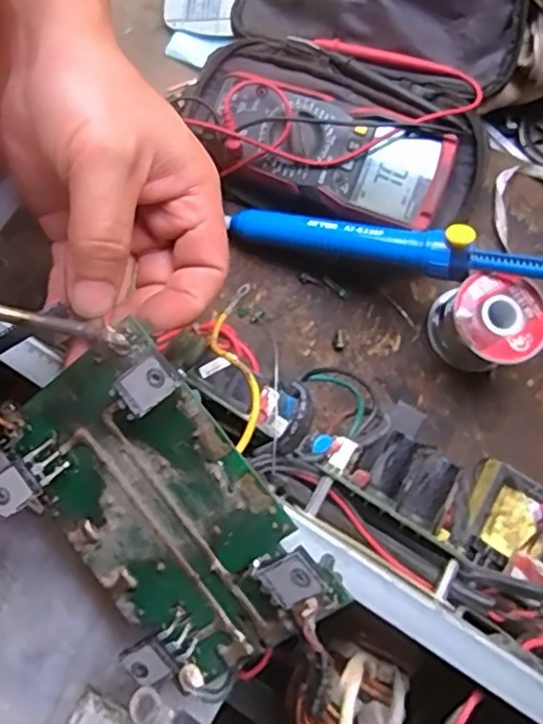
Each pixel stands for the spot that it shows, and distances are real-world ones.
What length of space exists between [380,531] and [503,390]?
0.235m

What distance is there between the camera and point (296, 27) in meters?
0.501

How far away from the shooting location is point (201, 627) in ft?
0.865

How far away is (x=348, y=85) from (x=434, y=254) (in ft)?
0.528

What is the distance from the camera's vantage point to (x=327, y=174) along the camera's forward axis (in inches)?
17.88

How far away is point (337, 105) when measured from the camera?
0.460m

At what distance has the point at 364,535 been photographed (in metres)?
0.299

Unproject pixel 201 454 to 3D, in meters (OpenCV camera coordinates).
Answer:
(-0.026, 0.031, 0.242)

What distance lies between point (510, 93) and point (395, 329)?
0.212 meters

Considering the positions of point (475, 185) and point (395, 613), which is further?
point (475, 185)

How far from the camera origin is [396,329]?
49.5 cm

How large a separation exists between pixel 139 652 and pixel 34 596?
79 millimetres

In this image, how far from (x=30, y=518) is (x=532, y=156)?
1.499 feet

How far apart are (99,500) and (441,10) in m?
0.446

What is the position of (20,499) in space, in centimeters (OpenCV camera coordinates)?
(-9.5, 4.9, 25.0)

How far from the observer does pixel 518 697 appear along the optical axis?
11.01 inches

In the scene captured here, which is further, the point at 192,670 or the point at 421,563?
the point at 421,563

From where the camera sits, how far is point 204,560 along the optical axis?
0.837 ft

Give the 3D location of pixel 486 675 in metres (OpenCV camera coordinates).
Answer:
(0.082, 0.116, 0.278)

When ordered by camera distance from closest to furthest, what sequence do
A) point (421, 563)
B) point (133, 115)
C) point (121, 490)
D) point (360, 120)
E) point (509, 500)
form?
point (133, 115) < point (121, 490) < point (421, 563) < point (509, 500) < point (360, 120)

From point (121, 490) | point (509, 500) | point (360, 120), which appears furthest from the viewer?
point (360, 120)

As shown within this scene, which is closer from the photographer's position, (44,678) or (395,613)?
(395,613)

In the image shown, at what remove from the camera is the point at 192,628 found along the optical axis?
0.870 ft
